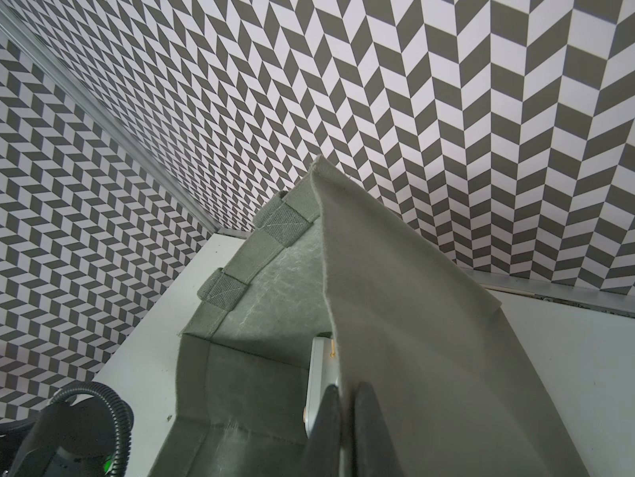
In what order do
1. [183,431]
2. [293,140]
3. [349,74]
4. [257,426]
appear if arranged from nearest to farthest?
1. [183,431]
2. [257,426]
3. [349,74]
4. [293,140]

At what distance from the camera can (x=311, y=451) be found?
2.47 inches

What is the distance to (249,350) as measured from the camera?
30.2 cm

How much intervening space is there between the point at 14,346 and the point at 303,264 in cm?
78.6

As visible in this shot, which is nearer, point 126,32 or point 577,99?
point 577,99

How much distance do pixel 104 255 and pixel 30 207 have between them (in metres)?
0.167

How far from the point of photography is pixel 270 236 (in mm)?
220

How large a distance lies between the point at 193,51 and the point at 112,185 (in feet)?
1.633

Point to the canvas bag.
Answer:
[406,309]

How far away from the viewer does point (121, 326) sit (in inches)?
30.10

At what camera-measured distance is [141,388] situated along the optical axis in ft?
1.813

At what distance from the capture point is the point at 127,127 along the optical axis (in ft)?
2.201

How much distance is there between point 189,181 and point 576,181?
0.770 metres

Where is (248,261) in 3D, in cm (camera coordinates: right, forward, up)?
(-6.1, 24.2, -2.0)

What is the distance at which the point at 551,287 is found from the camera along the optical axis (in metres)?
0.341

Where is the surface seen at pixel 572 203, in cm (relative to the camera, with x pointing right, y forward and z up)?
(25.6, 25.9, 3.3)

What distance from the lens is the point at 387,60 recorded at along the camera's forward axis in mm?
254

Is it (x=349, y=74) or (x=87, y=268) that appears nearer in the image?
(x=349, y=74)
